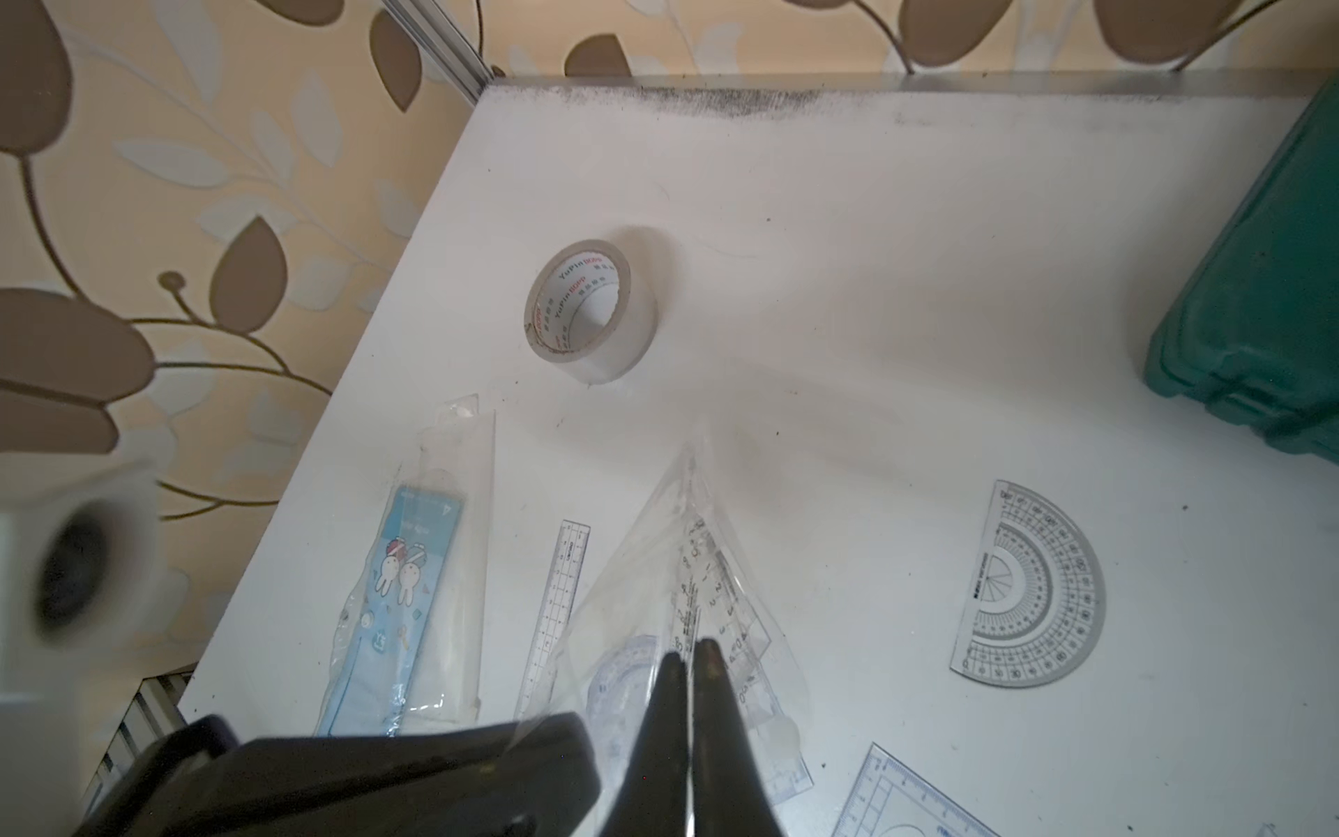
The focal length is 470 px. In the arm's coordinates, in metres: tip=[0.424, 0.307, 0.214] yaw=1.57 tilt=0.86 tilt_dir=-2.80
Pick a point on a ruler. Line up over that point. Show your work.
Ruler: at (574, 533)
Going straight down, the gripper lands at: (810, 617)
Gap right in the image ≈ -0.170 m
Gap up in the image ≈ 0.051 m
Image right, in the arm's axes = (cos(yaw), sin(yaw)) = (cos(1.57), sin(1.57)) = (0.001, 1.000)
Image up, in the arm's axes = (-sin(yaw), cos(yaw)) = (-1.000, 0.001)
Move = gap right × image right + gap up × image up = -0.170 × (0.001, 1.000) + 0.051 × (-1.000, 0.001) = (-0.051, -0.170) m
Goal = tip + move = (0.424, 0.307) + (-0.051, -0.170) = (0.373, 0.137) m
Distance to move = √((-0.051)² + (-0.170)²) = 0.177 m
Already lined up (within 0.02 m)? 0.177 ≥ 0.02, so no
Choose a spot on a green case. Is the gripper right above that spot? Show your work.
Green case: at (1229, 323)
Going straight down, the gripper lands at: (810, 617)
Gap right in the image ≈ 0.190 m
Gap up in the image ≈ 0.114 m
Image right, in the arm's axes = (cos(yaw), sin(yaw)) = (cos(1.57), sin(1.57)) = (0.001, 1.000)
Image up, in the arm's axes = (-sin(yaw), cos(yaw)) = (-1.000, 0.001)
Move = gap right × image right + gap up × image up = 0.190 × (0.001, 1.000) + 0.114 × (-1.000, 0.001) = (-0.114, 0.190) m
Goal = tip + move = (0.424, 0.307) + (-0.114, 0.190) = (0.310, 0.497) m
Distance to move = √((-0.114)² + 0.190²) = 0.222 m
Lined up (within 0.02 m)? 0.222 ≥ 0.02, so no
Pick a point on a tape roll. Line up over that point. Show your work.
Tape roll: at (588, 306)
Going straight down, the gripper lands at: (810, 617)
Gap right in the image ≈ -0.171 m
Gap up in the image ≈ 0.232 m
Image right, in the arm's axes = (cos(yaw), sin(yaw)) = (cos(1.57), sin(1.57)) = (0.001, 1.000)
Image up, in the arm's axes = (-sin(yaw), cos(yaw)) = (-1.000, 0.001)
Move = gap right × image right + gap up × image up = -0.171 × (0.001, 1.000) + 0.232 × (-1.000, 0.001) = (-0.232, -0.171) m
Goal = tip + move = (0.424, 0.307) + (-0.232, -0.171) = (0.192, 0.136) m
Distance to move = √((-0.232)² + (-0.171)²) = 0.288 m
Already lined up (within 0.02 m)? 0.288 ≥ 0.02, so no
